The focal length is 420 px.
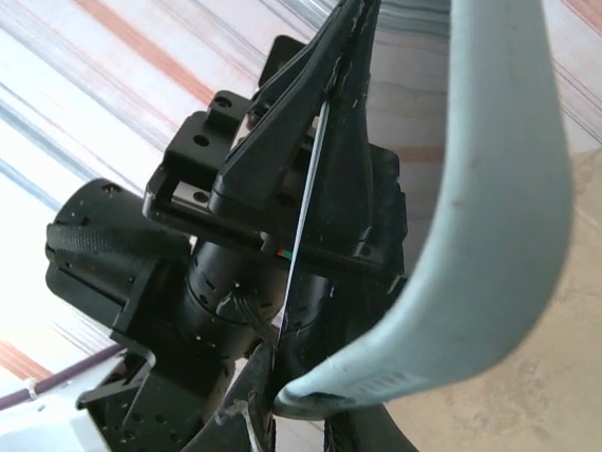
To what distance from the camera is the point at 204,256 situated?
186mm

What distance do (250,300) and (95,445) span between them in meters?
0.15

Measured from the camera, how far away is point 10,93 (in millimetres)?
664

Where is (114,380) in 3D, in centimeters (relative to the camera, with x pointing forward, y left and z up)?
(24.9, 11.2, -9.3)

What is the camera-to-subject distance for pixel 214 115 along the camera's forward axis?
17.5cm

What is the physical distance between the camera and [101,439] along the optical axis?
240mm

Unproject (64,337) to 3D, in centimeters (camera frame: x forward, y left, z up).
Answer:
(65.9, 37.7, -17.8)

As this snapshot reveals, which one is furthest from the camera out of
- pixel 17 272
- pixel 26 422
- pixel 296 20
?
pixel 296 20

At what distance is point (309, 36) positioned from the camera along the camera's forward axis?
0.73 metres

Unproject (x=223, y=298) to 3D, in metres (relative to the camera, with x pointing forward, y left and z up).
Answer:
(0.192, 0.036, -0.033)

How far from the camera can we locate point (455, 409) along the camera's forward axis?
51.0 centimetres

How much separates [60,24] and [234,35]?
0.29 m

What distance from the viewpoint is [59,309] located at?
659 millimetres

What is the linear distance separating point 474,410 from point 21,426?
1.469 ft

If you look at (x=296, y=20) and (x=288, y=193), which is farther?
(x=296, y=20)

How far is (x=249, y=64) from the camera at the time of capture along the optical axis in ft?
2.35

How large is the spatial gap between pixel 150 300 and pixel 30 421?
0.12 m

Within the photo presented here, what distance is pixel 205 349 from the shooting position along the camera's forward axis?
218mm

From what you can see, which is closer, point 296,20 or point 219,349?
point 219,349

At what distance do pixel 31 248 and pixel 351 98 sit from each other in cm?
70.1

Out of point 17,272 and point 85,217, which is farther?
point 17,272

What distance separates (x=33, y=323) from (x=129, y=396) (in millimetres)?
540

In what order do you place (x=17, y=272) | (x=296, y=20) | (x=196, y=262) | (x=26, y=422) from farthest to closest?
(x=296, y=20) → (x=17, y=272) → (x=26, y=422) → (x=196, y=262)
